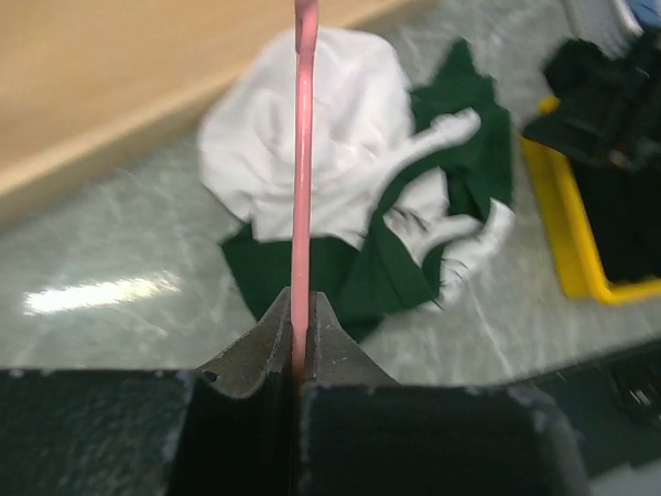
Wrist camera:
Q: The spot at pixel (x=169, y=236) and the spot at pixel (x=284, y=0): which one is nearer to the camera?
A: the spot at pixel (x=169, y=236)
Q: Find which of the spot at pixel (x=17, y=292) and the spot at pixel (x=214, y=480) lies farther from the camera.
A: the spot at pixel (x=17, y=292)
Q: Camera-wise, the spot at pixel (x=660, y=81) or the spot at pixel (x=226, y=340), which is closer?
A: the spot at pixel (x=660, y=81)
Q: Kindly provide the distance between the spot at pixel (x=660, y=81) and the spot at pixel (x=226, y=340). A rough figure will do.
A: 392 millimeters
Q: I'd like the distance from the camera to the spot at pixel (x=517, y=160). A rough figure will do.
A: 549 millimeters
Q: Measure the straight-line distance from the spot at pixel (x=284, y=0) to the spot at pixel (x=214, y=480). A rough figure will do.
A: 540 millimeters
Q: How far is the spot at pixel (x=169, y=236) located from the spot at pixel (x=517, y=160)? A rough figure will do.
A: 428 millimeters
